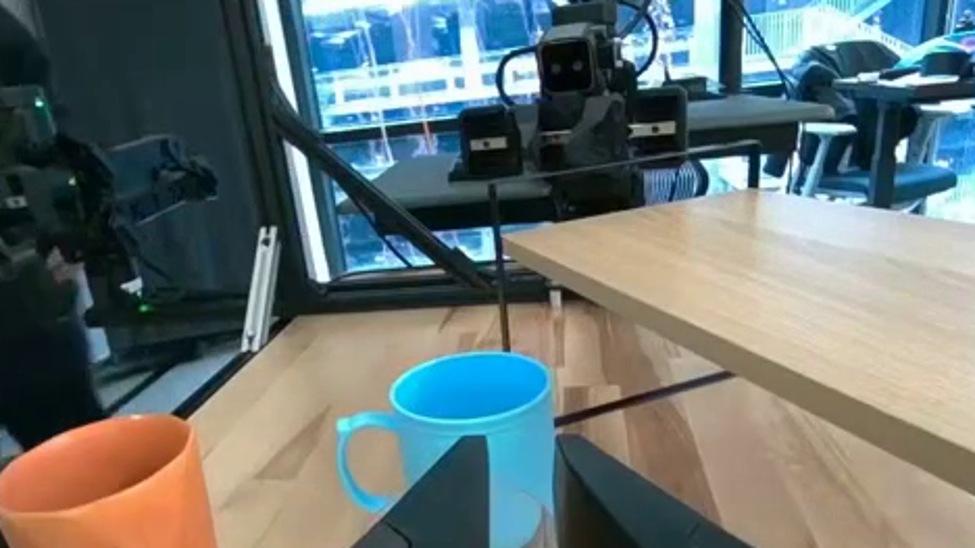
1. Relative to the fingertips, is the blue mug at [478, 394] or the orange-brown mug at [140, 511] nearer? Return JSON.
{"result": "orange-brown mug"}
